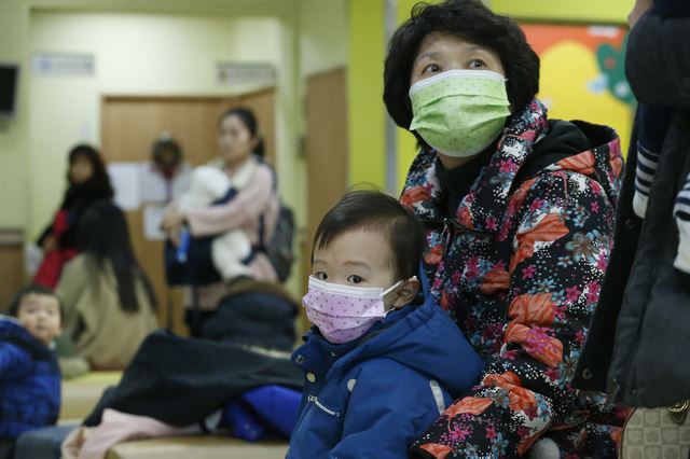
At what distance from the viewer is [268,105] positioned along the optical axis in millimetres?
12094

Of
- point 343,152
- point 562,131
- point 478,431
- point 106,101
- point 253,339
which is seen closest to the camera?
point 478,431

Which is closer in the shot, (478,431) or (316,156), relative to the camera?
(478,431)

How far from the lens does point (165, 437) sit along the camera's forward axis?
3.65 meters

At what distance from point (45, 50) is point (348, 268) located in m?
10.8

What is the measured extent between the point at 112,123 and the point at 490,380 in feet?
36.7

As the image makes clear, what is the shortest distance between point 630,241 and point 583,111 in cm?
476

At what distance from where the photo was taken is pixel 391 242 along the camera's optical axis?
2279 mm

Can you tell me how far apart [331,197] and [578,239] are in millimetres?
7438

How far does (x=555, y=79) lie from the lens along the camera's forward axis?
6.29 meters

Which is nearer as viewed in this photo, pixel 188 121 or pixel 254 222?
pixel 254 222

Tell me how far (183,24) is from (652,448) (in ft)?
38.5

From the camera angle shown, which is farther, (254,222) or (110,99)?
(110,99)

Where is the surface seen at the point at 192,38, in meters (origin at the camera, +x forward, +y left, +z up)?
(13.09, 1.64, 2.06)

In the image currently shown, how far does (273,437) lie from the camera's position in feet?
11.8

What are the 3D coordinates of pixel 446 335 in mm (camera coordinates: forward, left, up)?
(2189, -183, -191)

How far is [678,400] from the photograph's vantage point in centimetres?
147

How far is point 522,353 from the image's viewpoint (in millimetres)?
2129

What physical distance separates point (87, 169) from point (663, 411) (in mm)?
6877

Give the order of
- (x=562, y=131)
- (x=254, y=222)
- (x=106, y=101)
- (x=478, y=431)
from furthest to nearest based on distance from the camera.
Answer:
1. (x=106, y=101)
2. (x=254, y=222)
3. (x=562, y=131)
4. (x=478, y=431)

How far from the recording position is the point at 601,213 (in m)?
2.24

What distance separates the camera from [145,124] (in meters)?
13.0

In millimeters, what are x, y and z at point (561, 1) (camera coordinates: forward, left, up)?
(5684, -1009, 1064)
